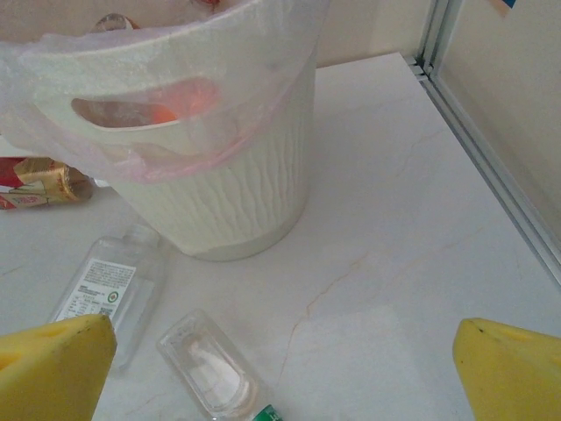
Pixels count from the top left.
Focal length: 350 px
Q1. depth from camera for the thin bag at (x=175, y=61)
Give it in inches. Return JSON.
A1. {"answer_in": 7.0}

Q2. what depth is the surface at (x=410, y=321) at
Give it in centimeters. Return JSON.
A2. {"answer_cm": 37.2}

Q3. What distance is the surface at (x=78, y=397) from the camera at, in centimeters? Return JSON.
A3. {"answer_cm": 8.0}

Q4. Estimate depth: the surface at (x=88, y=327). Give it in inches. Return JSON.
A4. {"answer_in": 3.3}

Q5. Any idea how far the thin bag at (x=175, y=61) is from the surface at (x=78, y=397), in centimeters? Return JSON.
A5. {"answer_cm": 15.7}

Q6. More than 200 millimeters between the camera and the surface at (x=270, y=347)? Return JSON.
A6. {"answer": true}

